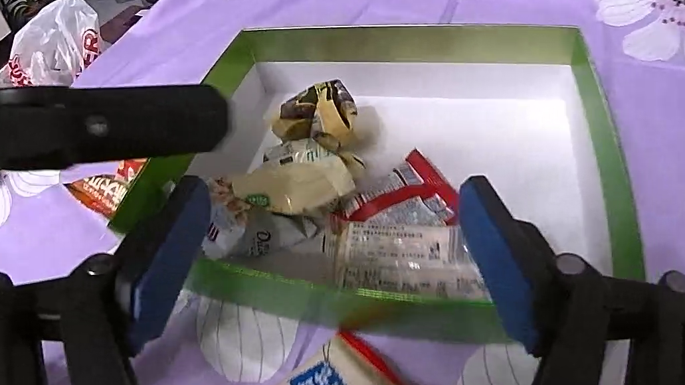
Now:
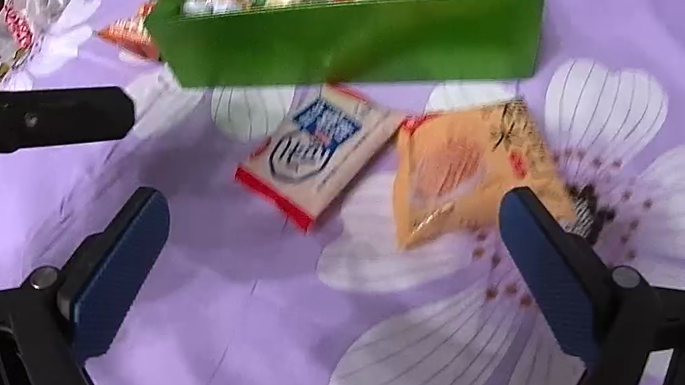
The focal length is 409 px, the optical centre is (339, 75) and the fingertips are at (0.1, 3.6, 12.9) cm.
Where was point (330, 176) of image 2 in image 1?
out of view
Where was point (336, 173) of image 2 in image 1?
out of view
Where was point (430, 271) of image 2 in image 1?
out of view
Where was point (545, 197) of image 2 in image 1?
out of view
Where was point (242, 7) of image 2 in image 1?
[236, 216]
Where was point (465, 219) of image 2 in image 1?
out of view
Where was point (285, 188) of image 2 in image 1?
out of view
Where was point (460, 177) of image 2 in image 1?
out of view
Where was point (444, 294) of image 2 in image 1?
out of view
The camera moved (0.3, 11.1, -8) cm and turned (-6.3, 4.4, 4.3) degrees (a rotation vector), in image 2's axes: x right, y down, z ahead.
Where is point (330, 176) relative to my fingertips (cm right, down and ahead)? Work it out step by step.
In image 1: out of view, so can't triangulate
Depth ≈ 21.2 cm
Right of the camera ≈ -0.5 cm
Down from the camera ≈ 5.4 cm
From the fingertips = (right, down, depth) - fingertips = (-0.5, 5.4, 21.2) - (0.1, 3.6, 12.9) = (-0.6, 1.8, 8.3) cm
Would the fingertips close on that exact spot? no
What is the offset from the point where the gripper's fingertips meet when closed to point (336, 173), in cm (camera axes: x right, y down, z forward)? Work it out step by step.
In image 1: out of view, so can't triangulate
Depth ≈ 21.2 cm
Right of the camera = (x - centre x) * depth / focal length = (336 - 339) * 21.2 / 409 = -0.2 cm
Down from the camera = (y - centre y) * depth / focal length = (173 - 75) * 21.2 / 409 = 5.1 cm
From the fingertips = (right, down, depth) - fingertips = (-0.2, 5.1, 21.2) - (0.1, 3.6, 12.9) = (-0.3, 1.5, 8.3) cm
Would the fingertips close on that exact spot? no
